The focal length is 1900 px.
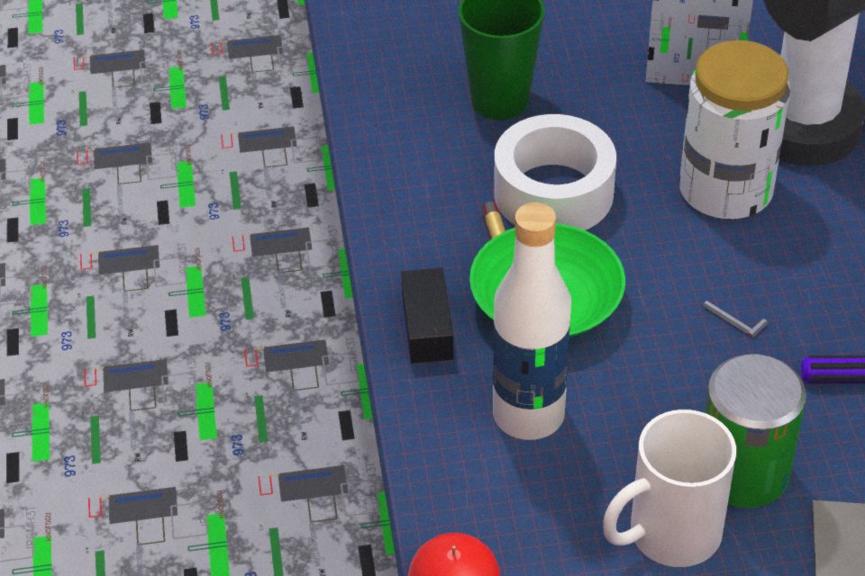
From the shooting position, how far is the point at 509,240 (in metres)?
1.68

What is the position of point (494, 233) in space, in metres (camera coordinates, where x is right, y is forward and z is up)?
(0.055, 1.704, 0.049)

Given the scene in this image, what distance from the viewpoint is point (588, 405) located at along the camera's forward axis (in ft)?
5.20

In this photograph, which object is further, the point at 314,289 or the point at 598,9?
the point at 314,289

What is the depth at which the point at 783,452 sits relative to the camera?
146.4 centimetres

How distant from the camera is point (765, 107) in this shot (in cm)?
163.4

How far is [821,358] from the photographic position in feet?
5.21

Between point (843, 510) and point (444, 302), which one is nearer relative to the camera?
point (843, 510)

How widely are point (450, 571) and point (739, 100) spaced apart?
49.7 cm

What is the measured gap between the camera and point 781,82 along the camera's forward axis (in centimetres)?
163.3

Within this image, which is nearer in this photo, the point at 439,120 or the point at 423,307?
the point at 423,307

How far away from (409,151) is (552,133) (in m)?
0.14

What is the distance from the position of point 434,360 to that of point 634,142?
0.33 metres

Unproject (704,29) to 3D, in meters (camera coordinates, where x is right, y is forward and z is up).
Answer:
(0.257, 1.799, 0.245)

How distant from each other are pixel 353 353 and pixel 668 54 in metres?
0.80

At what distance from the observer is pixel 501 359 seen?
4.940 ft

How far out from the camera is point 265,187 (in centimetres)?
270.2
